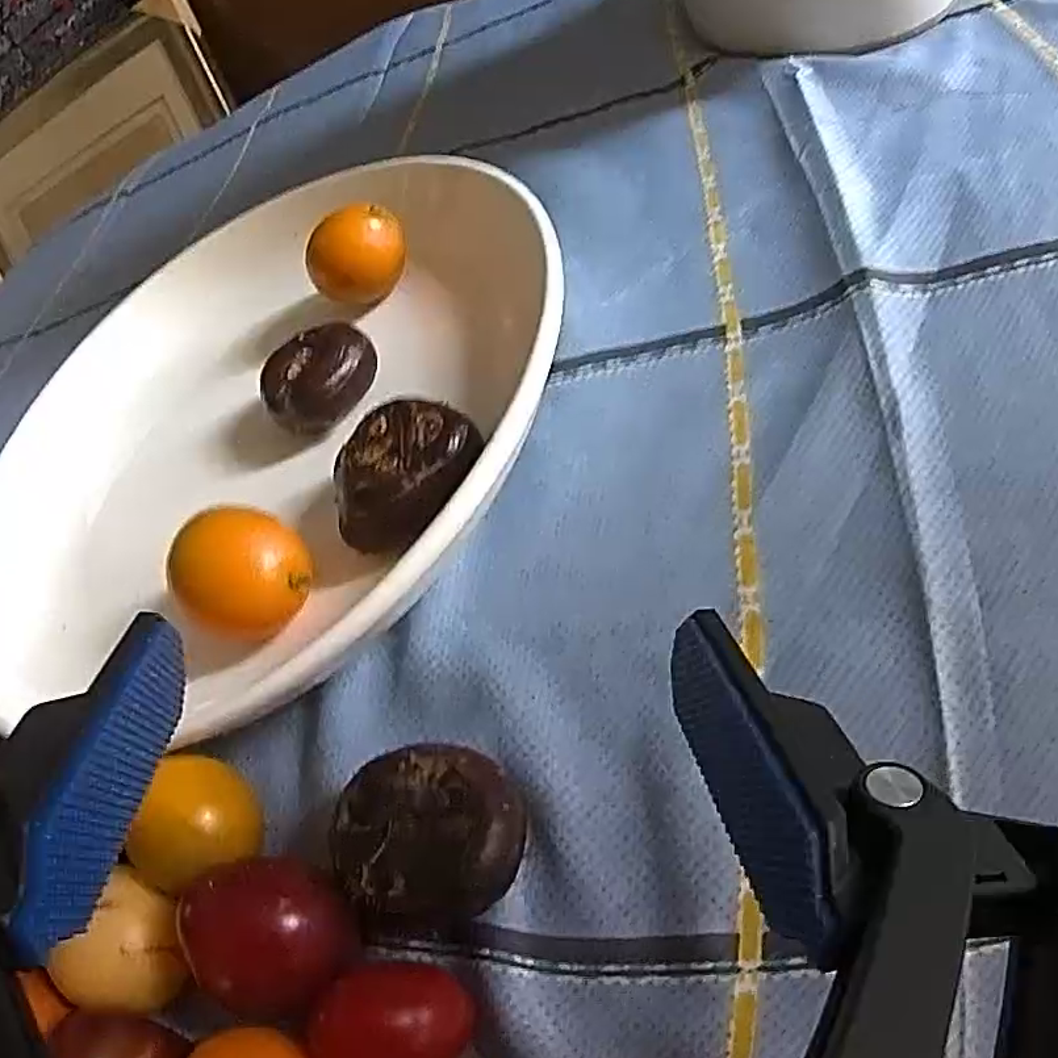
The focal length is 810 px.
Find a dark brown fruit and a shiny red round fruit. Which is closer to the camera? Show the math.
Dark brown fruit: at (408, 458), depth ≈ 20.3 cm
Shiny red round fruit: at (393, 1027), depth ≈ 11.5 cm
Compare the depths: 11.5 < 20.3
Closer: shiny red round fruit
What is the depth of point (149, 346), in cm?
35.5
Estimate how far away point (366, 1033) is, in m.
0.12
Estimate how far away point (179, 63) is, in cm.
111.3
